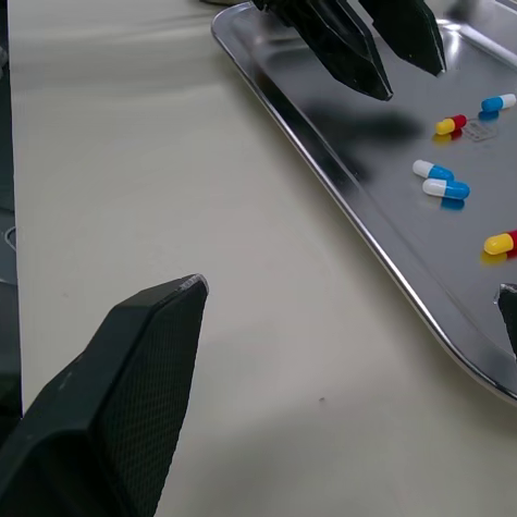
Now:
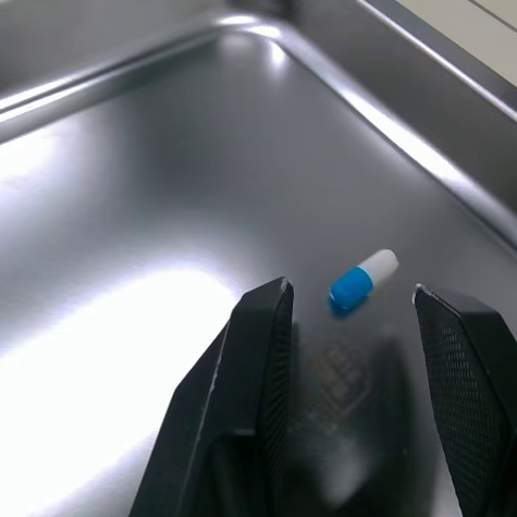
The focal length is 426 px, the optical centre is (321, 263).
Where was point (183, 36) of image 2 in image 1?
hidden
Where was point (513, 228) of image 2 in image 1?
out of view
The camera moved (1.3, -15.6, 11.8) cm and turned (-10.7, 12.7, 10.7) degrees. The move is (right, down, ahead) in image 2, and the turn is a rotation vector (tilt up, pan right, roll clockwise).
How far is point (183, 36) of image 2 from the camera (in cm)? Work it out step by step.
Same point in image 1: hidden, so can't triangulate
Depth: about 15.2 cm
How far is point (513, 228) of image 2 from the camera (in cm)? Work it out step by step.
Same point in image 1: out of view, so can't triangulate
Depth: about 14.1 cm
